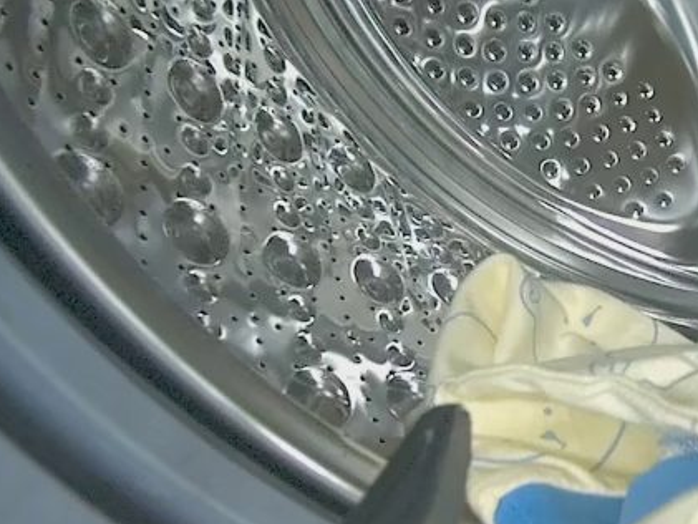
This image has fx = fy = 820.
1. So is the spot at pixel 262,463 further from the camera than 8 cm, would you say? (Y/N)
Y
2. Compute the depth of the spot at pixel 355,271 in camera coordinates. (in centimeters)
35.9 cm
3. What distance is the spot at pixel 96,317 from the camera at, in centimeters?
17.3 cm
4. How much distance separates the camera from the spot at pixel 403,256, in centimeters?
38.0 cm
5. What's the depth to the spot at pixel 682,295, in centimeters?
40.4 cm
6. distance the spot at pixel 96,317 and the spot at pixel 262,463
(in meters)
0.043 m
